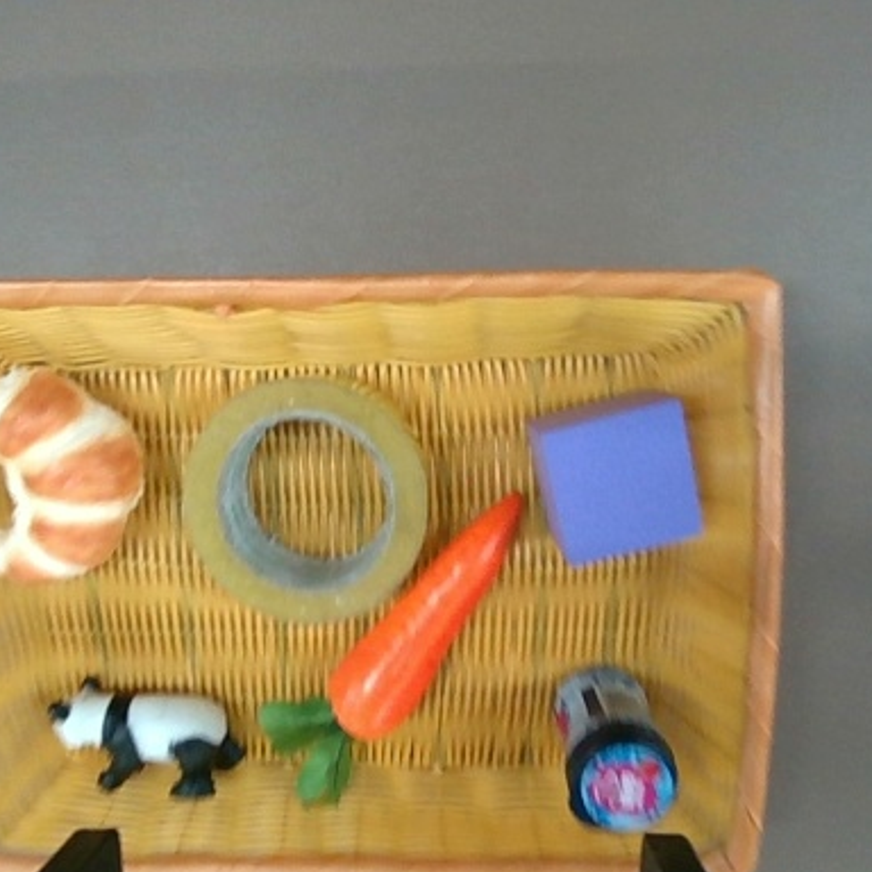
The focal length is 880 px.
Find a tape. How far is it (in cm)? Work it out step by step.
Position in the image: (296, 587)
Opposite edges: (305, 380), (305, 621)
Span in the image = 621 − 380 = 241 px
Physical span ≈ 10.8 cm
Distance from the camera = focal length × physical span ÷ span in the image = 880 × 10.8 ÷ 241 = 39.4 cm
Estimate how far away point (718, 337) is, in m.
0.382
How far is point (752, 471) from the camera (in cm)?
38.0
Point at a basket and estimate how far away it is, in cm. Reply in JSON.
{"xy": [453, 802], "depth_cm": 45.9}
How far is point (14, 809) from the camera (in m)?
0.448
